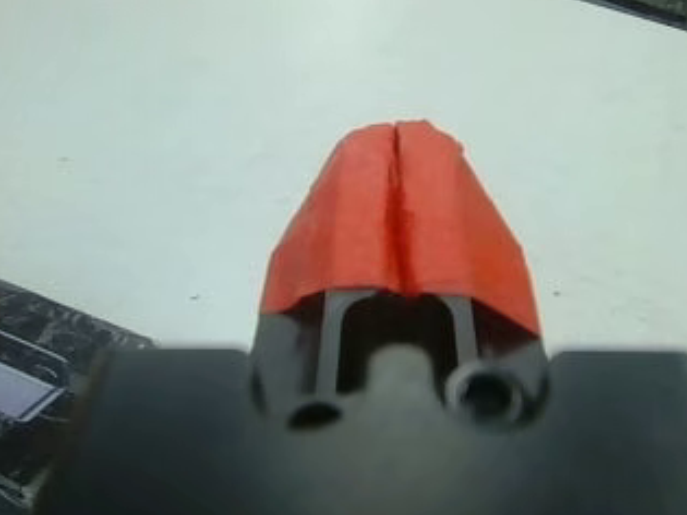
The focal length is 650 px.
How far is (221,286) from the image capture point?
0.868 ft

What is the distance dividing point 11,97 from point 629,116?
37.2 centimetres

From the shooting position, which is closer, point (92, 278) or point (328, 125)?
point (92, 278)

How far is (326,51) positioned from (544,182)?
0.180m

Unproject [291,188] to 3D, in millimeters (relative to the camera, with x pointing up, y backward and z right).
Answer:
(34, -317, -25)

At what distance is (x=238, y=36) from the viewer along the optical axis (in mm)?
432

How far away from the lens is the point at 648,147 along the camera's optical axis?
0.391 meters

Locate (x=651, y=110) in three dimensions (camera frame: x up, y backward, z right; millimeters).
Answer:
(102, -430, 213)

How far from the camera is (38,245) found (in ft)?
0.883

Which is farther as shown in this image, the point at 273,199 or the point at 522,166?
the point at 522,166

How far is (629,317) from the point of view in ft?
0.911

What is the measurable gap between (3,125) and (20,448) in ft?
0.655

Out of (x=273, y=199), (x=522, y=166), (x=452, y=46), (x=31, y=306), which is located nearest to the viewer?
(x=31, y=306)

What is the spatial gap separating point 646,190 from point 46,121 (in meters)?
0.322

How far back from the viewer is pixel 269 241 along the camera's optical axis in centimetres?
28.7

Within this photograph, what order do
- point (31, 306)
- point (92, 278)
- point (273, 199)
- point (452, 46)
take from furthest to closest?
point (452, 46) > point (273, 199) > point (92, 278) > point (31, 306)

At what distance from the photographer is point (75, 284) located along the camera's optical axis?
257 millimetres

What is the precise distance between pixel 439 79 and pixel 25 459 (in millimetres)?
331

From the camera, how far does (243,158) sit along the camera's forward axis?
0.330 meters

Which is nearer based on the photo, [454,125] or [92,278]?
[92,278]

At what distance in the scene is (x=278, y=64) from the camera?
1.349 ft

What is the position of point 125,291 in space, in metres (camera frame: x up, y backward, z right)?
(-0.012, -0.257, -0.083)

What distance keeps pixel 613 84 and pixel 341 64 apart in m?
0.202
